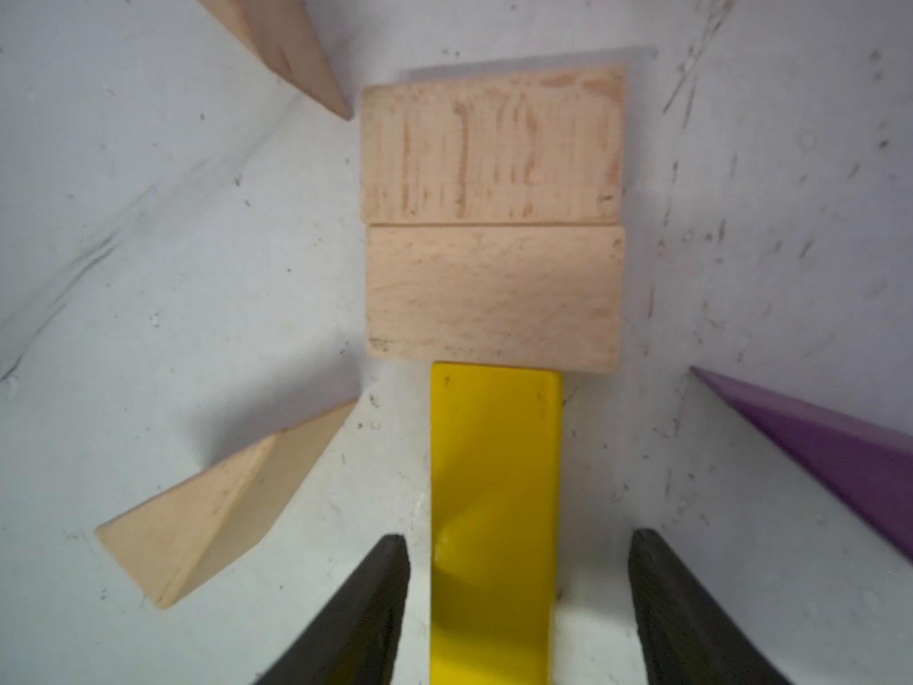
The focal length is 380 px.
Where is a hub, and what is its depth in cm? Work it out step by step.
Position in the image: (494, 236)
Edges: (366, 299), (622, 299)
Span in the image = 622 - 366 = 256 px
Physical span ≈ 6.2 cm
Distance from the camera = focal length · physical span / span in the image = 380 · 6.2 / 256 = 9.2 cm
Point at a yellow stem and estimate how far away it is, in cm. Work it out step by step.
Position in the image: (494, 451)
Edges: (431, 523), (558, 524)
Span in the image = √((558 - 431)² + (524 - 523)²) = 127 px
Physical span ≈ 3.3 cm
Distance from the camera = focal length · physical span / span in the image = 380 · 3.3 / 127 = 9.9 cm
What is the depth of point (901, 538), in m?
0.06
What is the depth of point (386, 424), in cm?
11.3
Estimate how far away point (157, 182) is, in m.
0.12
